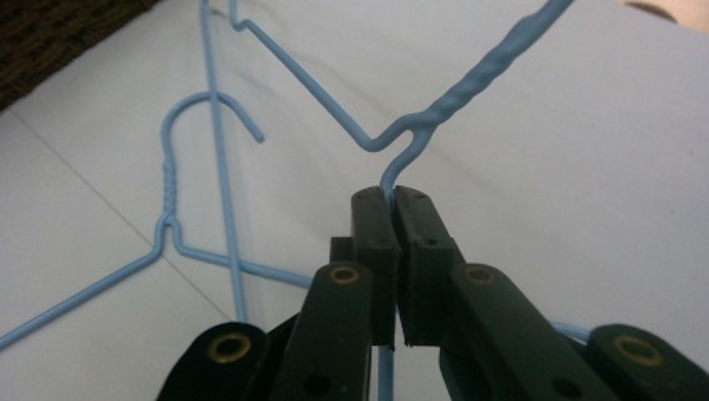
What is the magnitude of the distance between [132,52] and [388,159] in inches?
7.49

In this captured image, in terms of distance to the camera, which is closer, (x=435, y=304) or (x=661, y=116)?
(x=435, y=304)

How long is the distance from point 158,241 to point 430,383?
0.15 m

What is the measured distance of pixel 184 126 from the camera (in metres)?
0.22

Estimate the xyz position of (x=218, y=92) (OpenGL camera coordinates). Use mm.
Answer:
(-84, 66, -224)

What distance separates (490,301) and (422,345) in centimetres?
2.2

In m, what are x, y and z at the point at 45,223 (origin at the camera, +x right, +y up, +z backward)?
(-0.169, -0.013, -0.198)

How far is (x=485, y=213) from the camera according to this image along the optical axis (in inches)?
7.28

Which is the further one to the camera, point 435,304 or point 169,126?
point 169,126

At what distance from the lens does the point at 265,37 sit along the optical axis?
242 millimetres

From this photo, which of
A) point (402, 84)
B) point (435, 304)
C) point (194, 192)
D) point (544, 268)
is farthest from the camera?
point (402, 84)

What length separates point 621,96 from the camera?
208 mm

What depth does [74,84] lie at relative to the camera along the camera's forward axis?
0.23 m

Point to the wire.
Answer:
[390, 179]

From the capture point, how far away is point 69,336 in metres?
0.17

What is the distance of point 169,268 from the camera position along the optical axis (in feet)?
0.60

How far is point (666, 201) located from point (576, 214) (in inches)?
1.80

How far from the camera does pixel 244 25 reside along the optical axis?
0.25 metres
